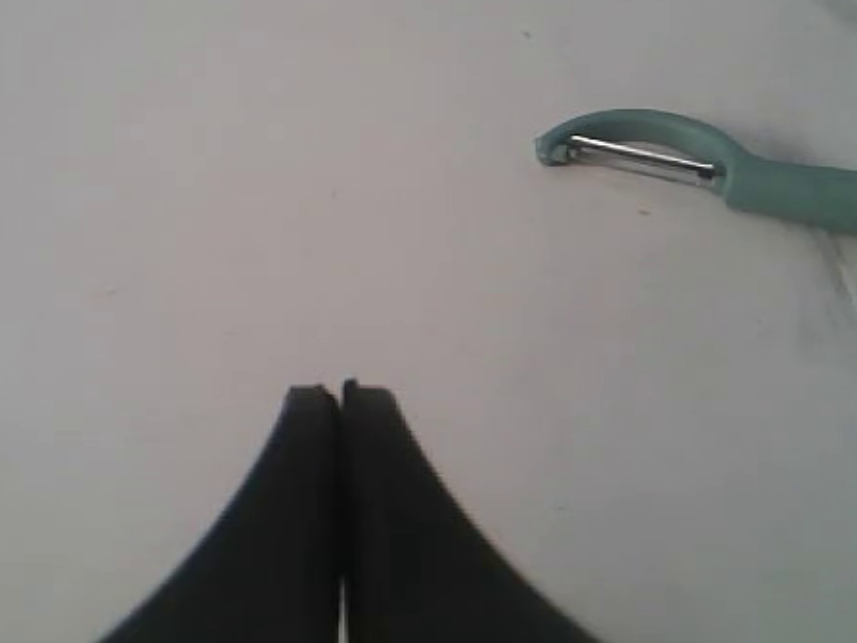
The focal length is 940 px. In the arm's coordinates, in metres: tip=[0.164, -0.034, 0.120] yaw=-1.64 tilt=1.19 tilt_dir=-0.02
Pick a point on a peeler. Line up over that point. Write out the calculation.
Peeler: at (758, 177)
Spot straight below the gripper: below the image
Offset right in the image: about 0.121 m
Offset up in the image: about 0.159 m
Image right, in the arm's axes = (cos(yaw), sin(yaw)) = (cos(-1.64), sin(-1.64)) = (-0.069, -0.998)
Image up, in the arm's axes = (-sin(yaw), cos(yaw)) = (0.998, -0.069)
Move = offset right * image right + offset up * image up = 0.121 * (-0.069, -0.998) + 0.159 * (0.998, -0.069) = (0.150, -0.132) m
Target = tip + move = (0.164, -0.034) + (0.150, -0.132) = (0.314, -0.166) m
Length of the move = sqrt(0.150^2 + (-0.132)^2) = 0.200 m
Lined up before the move (within 0.02 m)? 0.200 >= 0.02, so no
